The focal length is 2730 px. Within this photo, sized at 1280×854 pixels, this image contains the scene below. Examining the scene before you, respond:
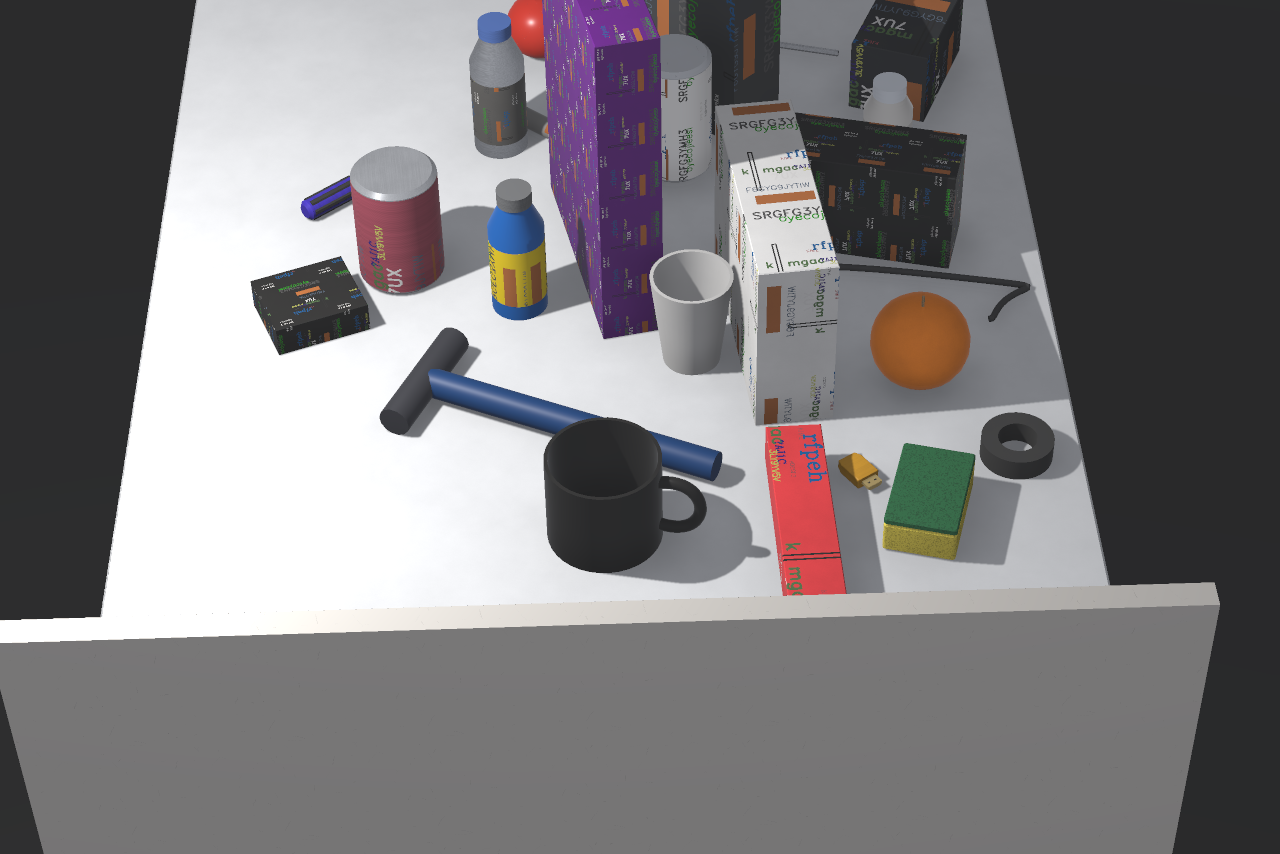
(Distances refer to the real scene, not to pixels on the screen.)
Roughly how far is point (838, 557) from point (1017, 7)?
93.97 inches

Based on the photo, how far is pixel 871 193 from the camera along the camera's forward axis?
234.0 cm

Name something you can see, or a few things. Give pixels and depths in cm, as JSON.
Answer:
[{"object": "bottle", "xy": [517, 253], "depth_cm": 228.4}, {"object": "plug", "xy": [859, 471], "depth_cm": 218.0}]

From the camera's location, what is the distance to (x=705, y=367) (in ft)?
7.474

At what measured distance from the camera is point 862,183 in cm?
233.5

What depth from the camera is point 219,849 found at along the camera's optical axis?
191.2 centimetres

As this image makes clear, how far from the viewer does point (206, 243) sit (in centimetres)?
241.7

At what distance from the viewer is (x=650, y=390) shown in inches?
89.32

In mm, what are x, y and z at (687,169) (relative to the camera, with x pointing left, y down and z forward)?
(-43, -232, 2458)

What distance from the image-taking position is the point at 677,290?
2.282 meters

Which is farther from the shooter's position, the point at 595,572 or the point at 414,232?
the point at 414,232

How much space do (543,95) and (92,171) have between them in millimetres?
1623

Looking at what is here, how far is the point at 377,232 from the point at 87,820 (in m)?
0.632

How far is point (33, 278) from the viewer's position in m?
3.848

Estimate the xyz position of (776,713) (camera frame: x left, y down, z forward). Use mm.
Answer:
(-92, 192, 1830)

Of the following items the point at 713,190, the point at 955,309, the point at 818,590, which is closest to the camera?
the point at 818,590

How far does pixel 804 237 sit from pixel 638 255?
168 mm

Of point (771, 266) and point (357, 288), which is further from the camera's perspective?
point (357, 288)
